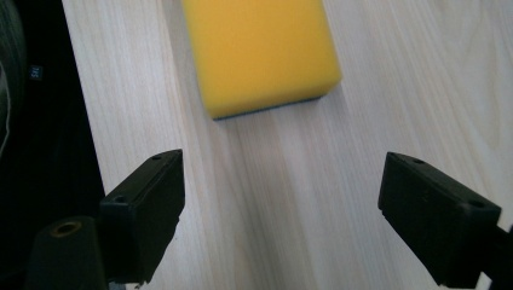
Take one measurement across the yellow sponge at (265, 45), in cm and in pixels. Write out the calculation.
True size ~ 6.7 cm
Edges: (195, 60), (329, 33)
Apparent size = sqrt((329 - 195)**2 + (60 - 33)**2) = 137 px
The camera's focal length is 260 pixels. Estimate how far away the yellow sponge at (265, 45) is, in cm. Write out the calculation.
Depth = focal length * true size / apparent size = 260 * 6.7 / 137 = 12.7 cm
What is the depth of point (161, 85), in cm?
15.9
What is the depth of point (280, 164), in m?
0.159
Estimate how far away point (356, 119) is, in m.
0.162
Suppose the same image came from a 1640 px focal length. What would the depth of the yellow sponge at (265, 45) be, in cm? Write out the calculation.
Depth = focal length * true size / apparent size = 1640 * 6.7 / 137 = 80.2 cm
